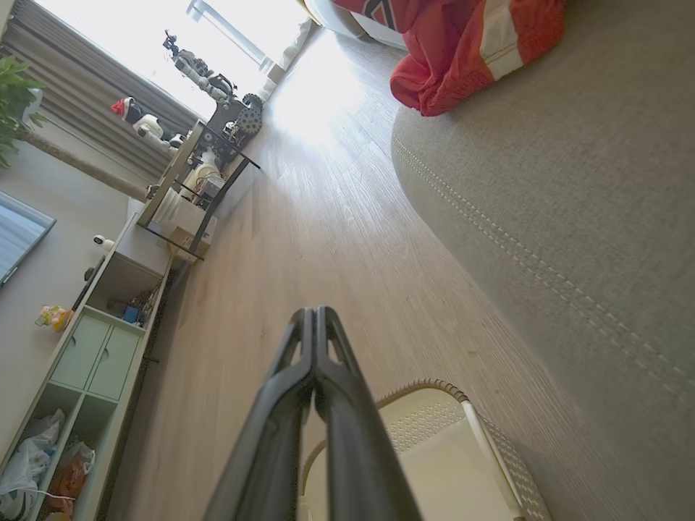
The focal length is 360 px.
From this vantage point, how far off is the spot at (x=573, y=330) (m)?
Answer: 0.190 meters
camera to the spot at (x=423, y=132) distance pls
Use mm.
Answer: 358 millimeters
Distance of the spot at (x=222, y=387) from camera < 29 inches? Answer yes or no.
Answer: no
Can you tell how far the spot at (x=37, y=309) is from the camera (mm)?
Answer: 2191 millimeters
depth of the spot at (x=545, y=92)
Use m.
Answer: 0.234 meters
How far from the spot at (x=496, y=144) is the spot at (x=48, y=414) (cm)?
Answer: 204.6 centimeters
